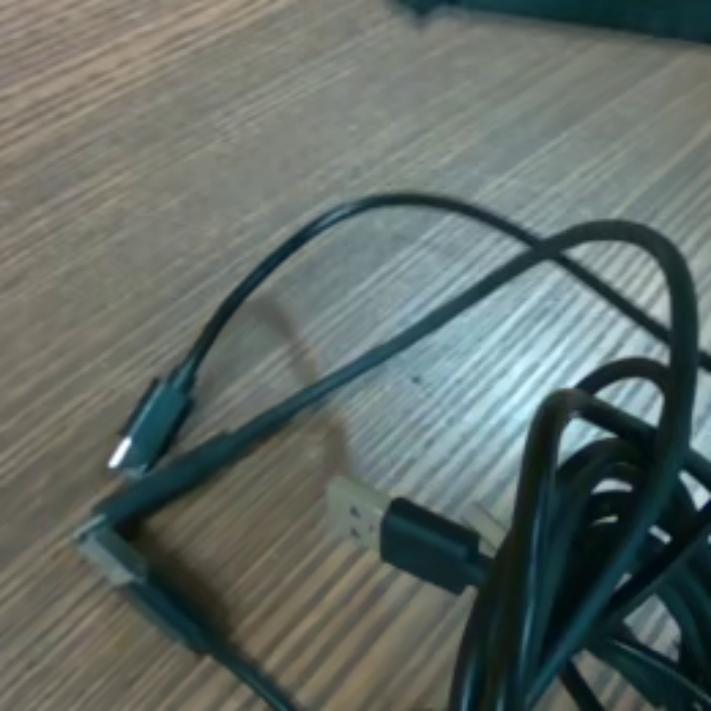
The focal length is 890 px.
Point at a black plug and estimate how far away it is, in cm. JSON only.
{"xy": [165, 406], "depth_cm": 20.7}
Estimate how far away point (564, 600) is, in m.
0.10
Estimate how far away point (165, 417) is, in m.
0.21
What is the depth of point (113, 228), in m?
0.22
